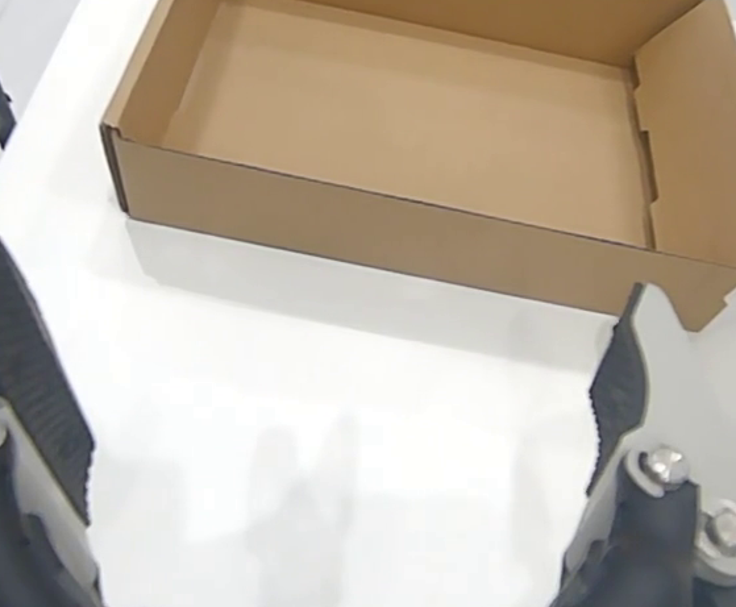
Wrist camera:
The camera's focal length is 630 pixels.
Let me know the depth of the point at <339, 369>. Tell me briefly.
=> 30.1 cm, roughly.
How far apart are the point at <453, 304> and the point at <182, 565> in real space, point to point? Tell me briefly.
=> The distance is about 17.5 cm.
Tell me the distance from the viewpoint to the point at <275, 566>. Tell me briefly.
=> That's 25.7 cm.
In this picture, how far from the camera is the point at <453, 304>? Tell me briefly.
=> 32.8 cm from the camera.
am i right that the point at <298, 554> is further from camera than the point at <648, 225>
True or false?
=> false
